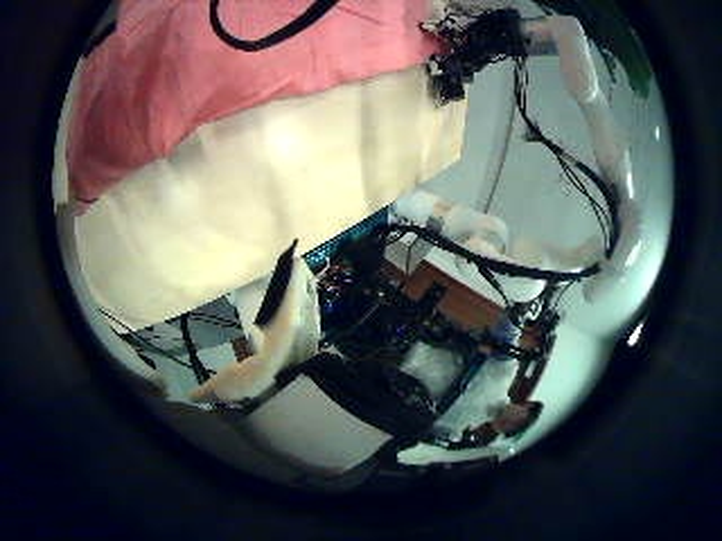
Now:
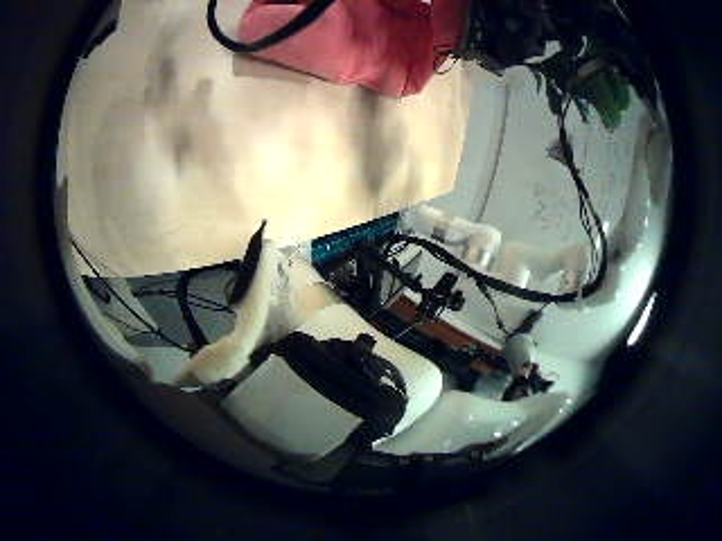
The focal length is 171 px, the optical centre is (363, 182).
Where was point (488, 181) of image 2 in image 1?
[503, 138]
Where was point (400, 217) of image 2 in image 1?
[392, 206]
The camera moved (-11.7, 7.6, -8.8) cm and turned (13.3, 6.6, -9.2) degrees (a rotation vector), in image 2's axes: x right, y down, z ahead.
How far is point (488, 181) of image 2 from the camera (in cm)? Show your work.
Match in image 1: (503, 138)
Lens distortion: too large to triangulate
Estimated depth ≈ 103.6 cm
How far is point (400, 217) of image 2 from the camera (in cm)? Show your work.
Match in image 1: (392, 206)
Lens distortion: small
With the camera's turn undone = (392, 206) rotated by (-13.3, -6.6, 9.2) degrees = (366, 251)
Parallax in x = 366 − 400 = -34 px
Pixels from centre = 366 − 363 = 3 px
Depth = (focal length × move right − pixels from centre × move ahead) / parallax = (171 × (-11.7) − 3 × (-8.8)) / (-34) = (-2000.7 − (-26.4)) / (-34) = -1974.3 / (-34) = 58.1 cm
